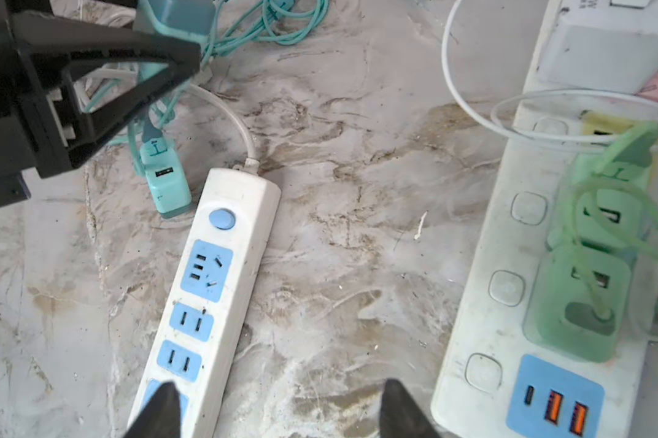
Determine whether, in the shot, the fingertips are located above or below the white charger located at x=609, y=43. below
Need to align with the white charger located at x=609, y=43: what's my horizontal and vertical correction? right: 15.2 centimetres, then up: 5.1 centimetres
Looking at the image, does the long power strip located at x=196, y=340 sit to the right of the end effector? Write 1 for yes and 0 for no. 0
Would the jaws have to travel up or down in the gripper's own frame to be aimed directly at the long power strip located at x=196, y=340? down
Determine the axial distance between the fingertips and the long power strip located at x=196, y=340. 13.3 centimetres
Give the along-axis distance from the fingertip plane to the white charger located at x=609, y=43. 13.4 centimetres
